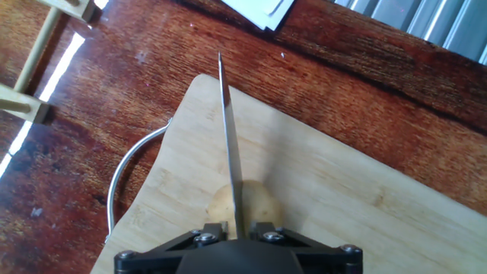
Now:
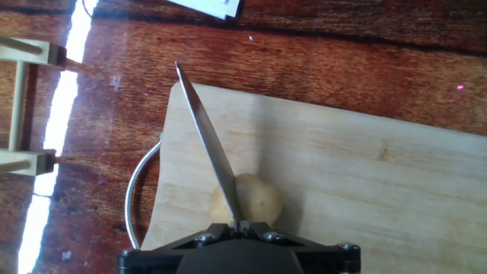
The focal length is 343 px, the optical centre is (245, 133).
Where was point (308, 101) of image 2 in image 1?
[320, 130]
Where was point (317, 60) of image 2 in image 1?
[338, 94]
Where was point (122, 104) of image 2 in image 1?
[140, 79]
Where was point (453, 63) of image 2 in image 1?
[462, 135]
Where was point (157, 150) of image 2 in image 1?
[162, 133]
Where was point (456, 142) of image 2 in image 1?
[448, 209]
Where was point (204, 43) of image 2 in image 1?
[237, 45]
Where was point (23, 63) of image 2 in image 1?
[57, 11]
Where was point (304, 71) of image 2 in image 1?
[323, 101]
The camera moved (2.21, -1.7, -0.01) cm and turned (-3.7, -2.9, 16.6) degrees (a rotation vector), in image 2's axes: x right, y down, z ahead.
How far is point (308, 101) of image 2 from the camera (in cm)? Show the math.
Match in image 1: (320, 130)
Lens distortion: small
Without the rotation = (320, 130) rotated by (3.7, 2.9, -16.6) degrees = (331, 84)
Shift in x = 331 − 308 = 23 px
Pixels from centre = 331 − 245 = 86 px
Depth = (focal length × move right − pixels from centre × move ahead) / shift = (343 × 2.21 − 86 × (-0.01)) / 23 = (758.03 − (-0.86)) / 23 = 758.89 / 23 = 33.0 cm
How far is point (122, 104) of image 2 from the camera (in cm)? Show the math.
Match in image 1: (140, 79)
Lens distortion: small
Without the rotation = (140, 79) rotated by (3.7, 2.9, -16.6) degrees = (144, 87)
Shift in x = 144 − 122 = 22 px
Pixels from centre = 144 − 245 = -101 px
Depth = (focal length × move right − pixels from centre × move ahead) / shift = (343 × 2.21 − (-101) × (-0.01)) / 22 = (758.03 − 1.01) / 22 = 757.02 / 22 = 34.4 cm
